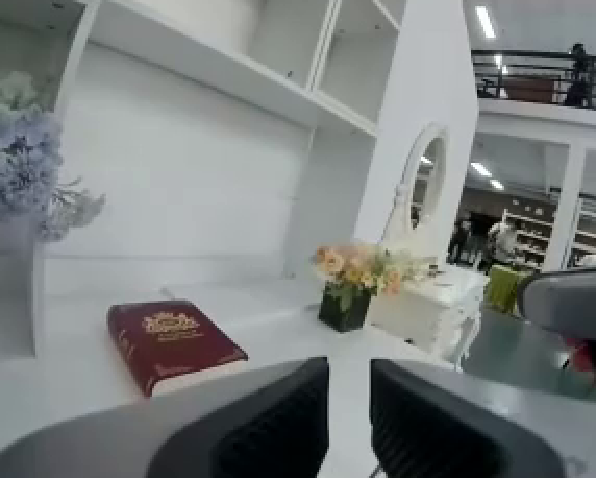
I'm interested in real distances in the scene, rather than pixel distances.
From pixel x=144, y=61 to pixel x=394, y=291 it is 71.1 centimeters.
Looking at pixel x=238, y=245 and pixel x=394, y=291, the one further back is pixel x=238, y=245.
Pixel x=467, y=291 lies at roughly 146.1 centimeters from the camera.
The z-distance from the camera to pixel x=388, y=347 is 73.1 centimeters.
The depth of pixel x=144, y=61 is 58.2 centimeters.
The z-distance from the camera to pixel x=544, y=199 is 427.2 centimeters.
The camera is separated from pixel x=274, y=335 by 69.2 centimeters.
